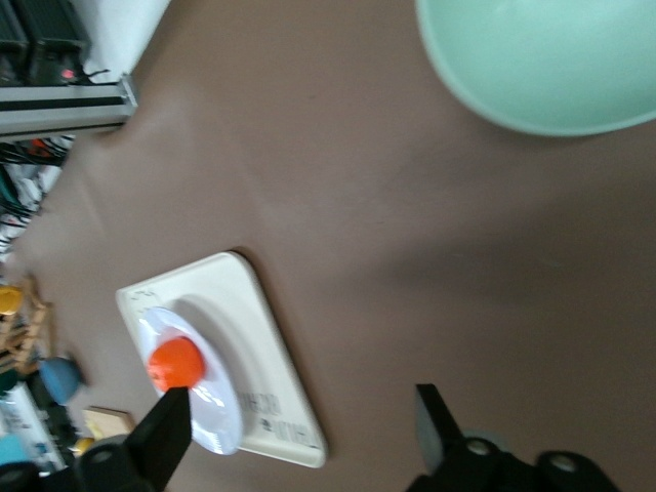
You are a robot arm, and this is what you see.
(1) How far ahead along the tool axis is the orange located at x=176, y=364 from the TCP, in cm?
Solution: 33.4 centimetres
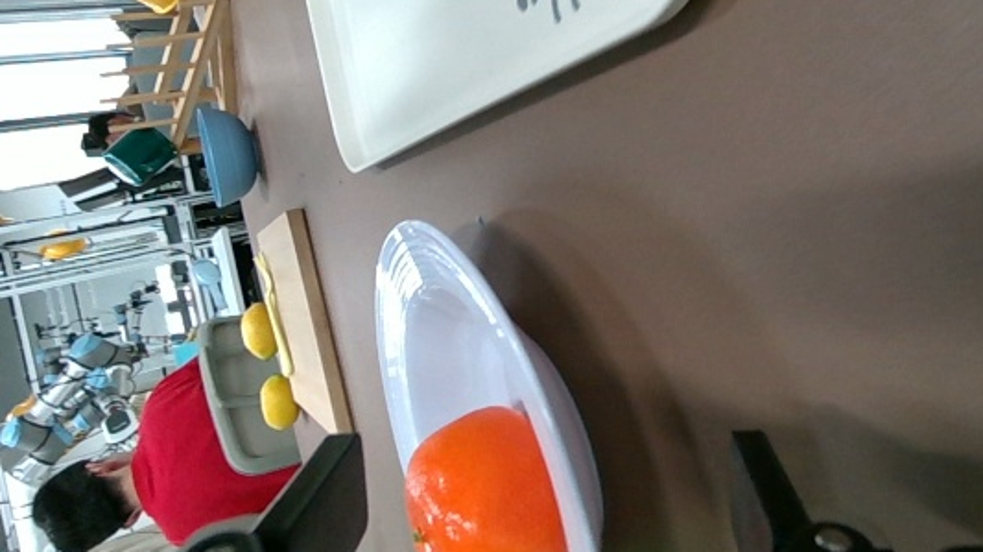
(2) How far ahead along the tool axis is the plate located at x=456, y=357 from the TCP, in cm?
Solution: 18.1 centimetres
